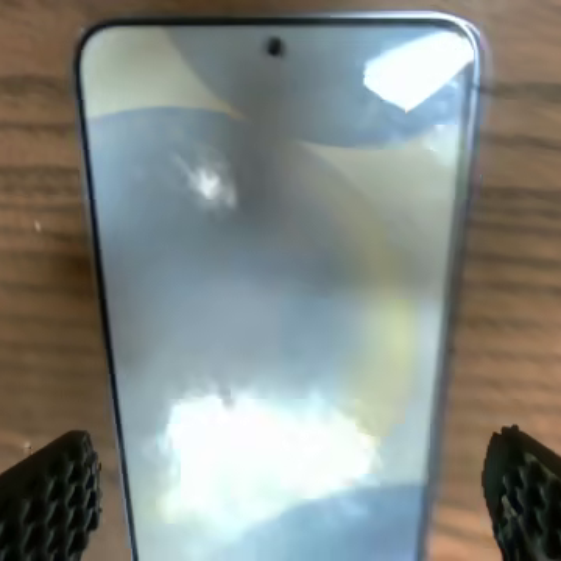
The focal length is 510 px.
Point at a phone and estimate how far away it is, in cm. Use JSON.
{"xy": [278, 127], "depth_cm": 10.0}
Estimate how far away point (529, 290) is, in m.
0.114
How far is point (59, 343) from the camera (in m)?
0.120
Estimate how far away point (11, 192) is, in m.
0.109
